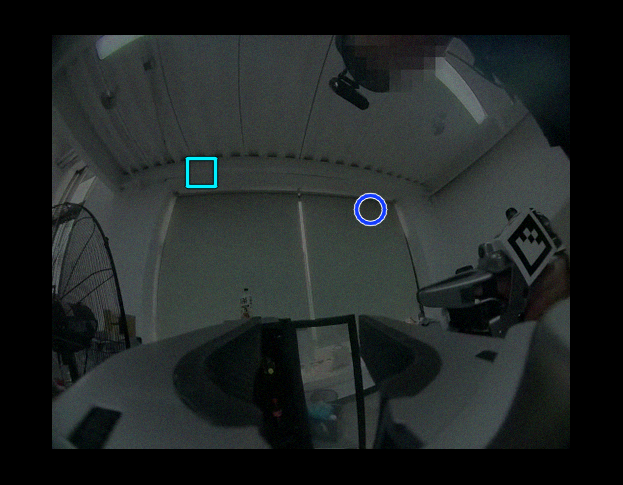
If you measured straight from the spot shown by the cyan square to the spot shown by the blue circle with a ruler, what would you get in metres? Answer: 2.83 metres
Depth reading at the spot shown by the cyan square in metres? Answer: 1.73 metres
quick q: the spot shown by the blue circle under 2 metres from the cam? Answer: no
